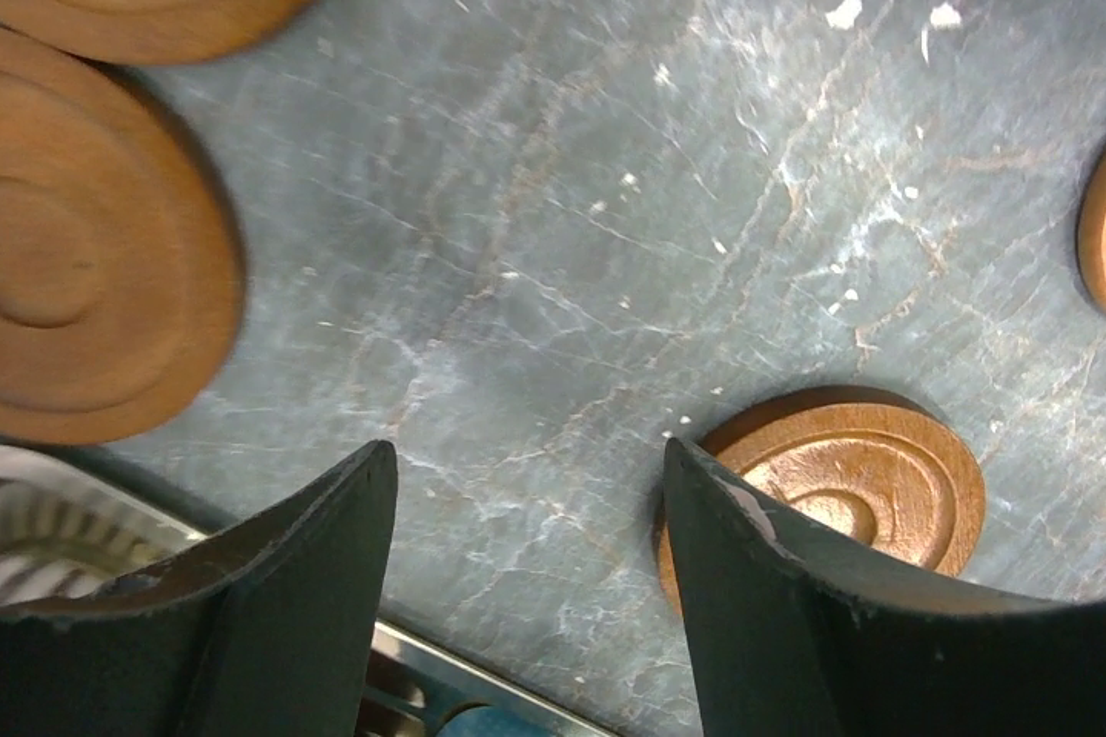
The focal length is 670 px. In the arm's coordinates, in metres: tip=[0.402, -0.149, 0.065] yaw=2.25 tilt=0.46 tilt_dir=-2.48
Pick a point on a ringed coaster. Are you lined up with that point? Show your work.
Ringed coaster: pixel (62, 280)
Spot straight below the gripper: (526, 360)
Offset right in the image ≈ -0.123 m
Offset up in the image ≈ 0.029 m
Image right, in the arm's axes = (cos(yaw), sin(yaw)) = (cos(2.25), sin(2.25)) = (-0.628, 0.778)
Image up, in the arm's axes = (-sin(yaw), cos(yaw)) = (-0.778, -0.628)
Move = offset right × image right + offset up × image up = -0.123 × (-0.628, 0.778) + 0.029 × (-0.778, -0.628) = (0.055, -0.114) m
Goal = tip + move = (0.402, -0.149) + (0.055, -0.114) = (0.457, -0.263) m
Length of the move = √(0.055² + (-0.114)²) = 0.127 m
Lined up (within 0.02 m)? 0.127 ≥ 0.02, so no
